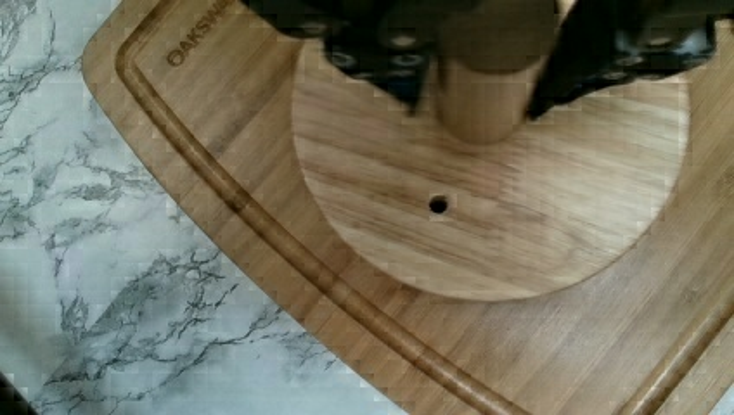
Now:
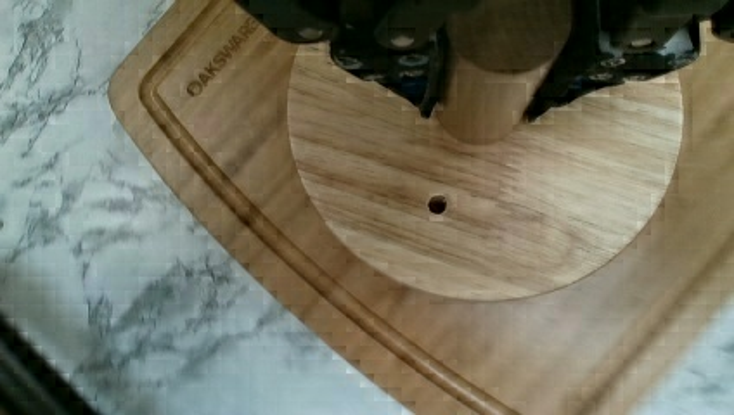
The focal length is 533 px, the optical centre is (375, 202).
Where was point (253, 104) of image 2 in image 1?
[242, 73]
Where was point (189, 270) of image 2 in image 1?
[173, 266]
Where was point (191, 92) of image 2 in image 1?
[171, 62]
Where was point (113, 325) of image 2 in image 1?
[89, 330]
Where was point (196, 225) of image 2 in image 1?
[180, 214]
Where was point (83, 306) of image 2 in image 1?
[56, 308]
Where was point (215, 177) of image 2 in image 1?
[199, 157]
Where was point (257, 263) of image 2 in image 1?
[247, 256]
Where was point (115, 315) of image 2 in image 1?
[91, 318]
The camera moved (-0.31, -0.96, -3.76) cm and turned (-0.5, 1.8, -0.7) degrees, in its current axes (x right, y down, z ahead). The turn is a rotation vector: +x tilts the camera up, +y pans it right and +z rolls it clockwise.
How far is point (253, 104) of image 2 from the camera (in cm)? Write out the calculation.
In image 1: (242, 73)
Lens distortion: small
Corrected for the turn = (242, 73) rotated by (0.5, -1.8, 0.7) degrees = (225, 65)
Parallax in y = 65 - 104 = -39 px
Pixels from centre = 65 - 202 = -137 px
Depth = (focal length · move down - pixels from centre · move ahead) / parallax = (533 · (-0.96) - (-137) · (-3.76)) / (-39) = (-511.68 - 515.12) / (-39) = -1026.8 / (-39) = 26.3 cm
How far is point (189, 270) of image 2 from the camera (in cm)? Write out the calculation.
In image 1: (173, 266)
Lens distortion: small
Corrected for the turn = (173, 266) rotated by (0.5, -1.8, 0.7) degrees = (153, 259)
Parallax in x = 153 - 189 = -36 px
Pixels from centre = 153 - 375 = -222 px
Depth = (focal length · move right - pixels from centre · move ahead) / parallax = (533 · (-0.31) - (-222) · (-3.76)) / (-36) = (-165.23 - 834.72) / (-36) = -999.95 / (-36) = 27.8 cm
